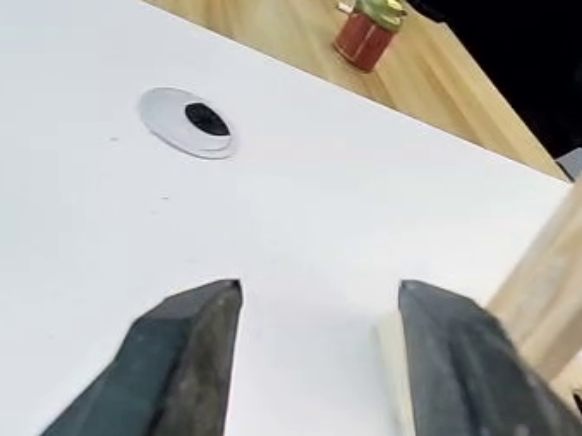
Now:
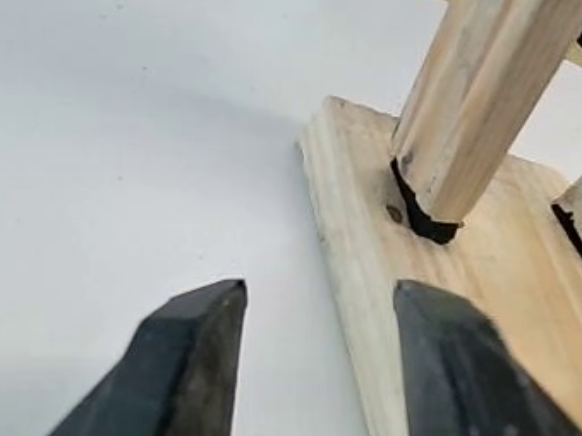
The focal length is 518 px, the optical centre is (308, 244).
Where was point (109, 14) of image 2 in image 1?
[157, 209]
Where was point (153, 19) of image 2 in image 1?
[191, 205]
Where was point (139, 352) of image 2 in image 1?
on the gripper
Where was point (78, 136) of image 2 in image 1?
hidden
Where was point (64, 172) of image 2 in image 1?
hidden
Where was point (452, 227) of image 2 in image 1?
hidden
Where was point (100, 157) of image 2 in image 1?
hidden
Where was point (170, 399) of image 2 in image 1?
on the gripper
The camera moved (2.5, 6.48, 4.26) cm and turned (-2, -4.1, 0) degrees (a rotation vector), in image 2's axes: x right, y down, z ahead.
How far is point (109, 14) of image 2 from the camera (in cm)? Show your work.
Match in image 1: (157, 209)
Lens distortion: small
Without the rotation = (157, 209) rotated by (2, 4.1, 0) degrees = (196, 192)
Parallax in y = 192 - 14 = 178 px
Pixels from centre = 192 - 244 = -52 px
Depth = (focal length × move down - pixels from centre × move ahead) / parallax = (518 × 6.48 - (-52) × 4.26) / 178 = (3356.64 - (-221.52)) / 178 = 3578.16 / 178 = 20.1 cm
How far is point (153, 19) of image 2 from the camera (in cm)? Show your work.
Match in image 1: (191, 205)
Lens distortion: small
Without the rotation = (191, 205) rotated by (2, 4.1, 0) degrees = (229, 187)
Parallax in y = 187 - 19 = 168 px
Pixels from centre = 187 - 244 = -57 px
Depth = (focal length × move down - pixels from centre × move ahead) / parallax = (518 × 6.48 - (-57) × 4.26) / 168 = (3356.64 - (-242.82)) / 168 = 3599.46 / 168 = 21.4 cm
